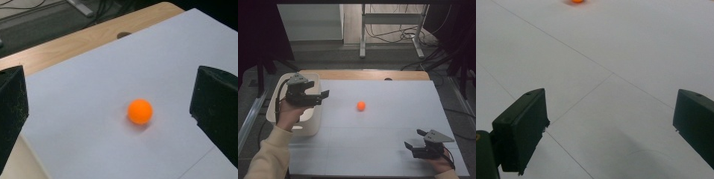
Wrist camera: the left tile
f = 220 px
How much distance separates the camera from the ball located at 140,111? Reply in plain English. -> I'd estimate 341 mm.
From this photo, how wide is the ball located at 140,111? Reply in plain English. -> 38 mm or so.
